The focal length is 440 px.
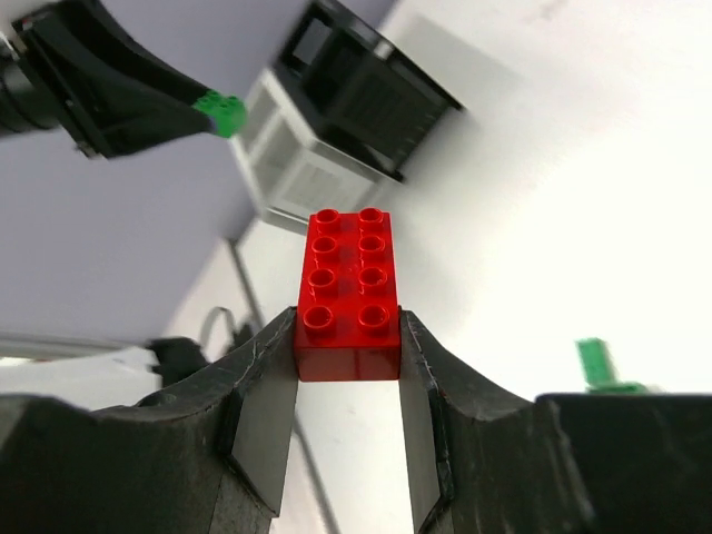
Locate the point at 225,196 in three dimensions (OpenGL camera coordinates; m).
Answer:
(-0.238, 0.116, -0.743)

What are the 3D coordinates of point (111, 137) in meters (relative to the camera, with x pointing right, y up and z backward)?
(-0.195, 0.098, -0.333)

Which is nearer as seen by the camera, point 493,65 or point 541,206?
point 541,206

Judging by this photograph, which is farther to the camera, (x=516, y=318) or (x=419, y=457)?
(x=516, y=318)

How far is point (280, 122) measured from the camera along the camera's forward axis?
1.614 ft

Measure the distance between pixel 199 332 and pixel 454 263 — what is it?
0.535 meters

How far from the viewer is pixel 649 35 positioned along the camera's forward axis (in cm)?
34.9

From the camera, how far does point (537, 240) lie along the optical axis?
1.237ft

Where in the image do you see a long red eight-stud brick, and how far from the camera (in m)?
[346,292], 0.141 m

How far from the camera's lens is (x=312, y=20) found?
51.5 cm

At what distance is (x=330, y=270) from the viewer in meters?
0.143

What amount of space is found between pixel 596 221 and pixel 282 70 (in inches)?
15.07

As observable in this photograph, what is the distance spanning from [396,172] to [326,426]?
1.010 feet

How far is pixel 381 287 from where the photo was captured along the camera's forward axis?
139mm

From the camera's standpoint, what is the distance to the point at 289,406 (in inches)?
4.90

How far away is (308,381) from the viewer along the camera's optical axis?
139 millimetres

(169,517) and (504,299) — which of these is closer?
(169,517)

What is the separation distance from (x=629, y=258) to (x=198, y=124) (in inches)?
13.54
